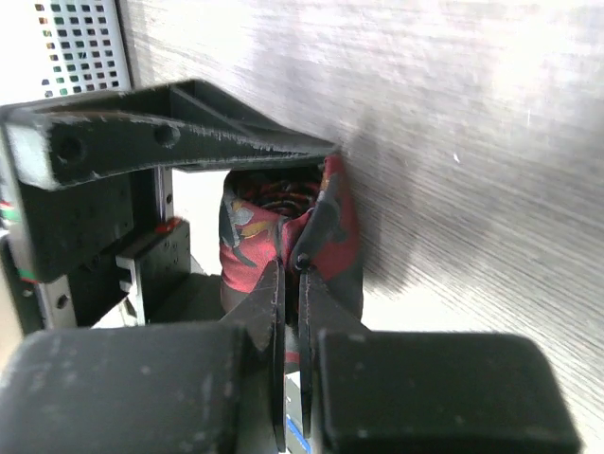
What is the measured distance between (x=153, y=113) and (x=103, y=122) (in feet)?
0.136

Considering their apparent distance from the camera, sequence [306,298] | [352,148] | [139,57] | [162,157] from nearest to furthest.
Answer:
[306,298] → [162,157] → [352,148] → [139,57]

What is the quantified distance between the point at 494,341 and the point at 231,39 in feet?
0.800

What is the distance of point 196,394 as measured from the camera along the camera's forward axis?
37 mm

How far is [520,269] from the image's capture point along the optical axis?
0.412 feet

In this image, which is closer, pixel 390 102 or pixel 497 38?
pixel 497 38

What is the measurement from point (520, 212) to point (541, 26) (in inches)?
2.14

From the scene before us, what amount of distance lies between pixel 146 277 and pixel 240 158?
82 mm

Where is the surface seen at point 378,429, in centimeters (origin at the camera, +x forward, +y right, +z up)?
(3.2, 0.7, -1.7)

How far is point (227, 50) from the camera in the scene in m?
0.240

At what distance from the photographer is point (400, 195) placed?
0.521 ft

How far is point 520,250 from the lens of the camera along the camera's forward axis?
124 millimetres

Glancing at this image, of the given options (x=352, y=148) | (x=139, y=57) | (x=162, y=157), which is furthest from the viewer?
(x=139, y=57)

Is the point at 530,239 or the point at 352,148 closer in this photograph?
the point at 530,239

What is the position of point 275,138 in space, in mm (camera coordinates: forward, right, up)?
(165, -12, 39)

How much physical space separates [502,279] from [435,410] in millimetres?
119

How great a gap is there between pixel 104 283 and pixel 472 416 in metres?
0.179

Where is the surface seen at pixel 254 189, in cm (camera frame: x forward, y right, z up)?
(17.2, -2.2, 1.8)

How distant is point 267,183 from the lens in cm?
17.6

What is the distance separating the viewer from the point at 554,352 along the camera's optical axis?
33 millimetres

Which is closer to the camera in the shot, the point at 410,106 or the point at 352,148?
the point at 410,106

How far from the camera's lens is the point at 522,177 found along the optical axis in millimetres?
116

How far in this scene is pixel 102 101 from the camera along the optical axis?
5.00 inches
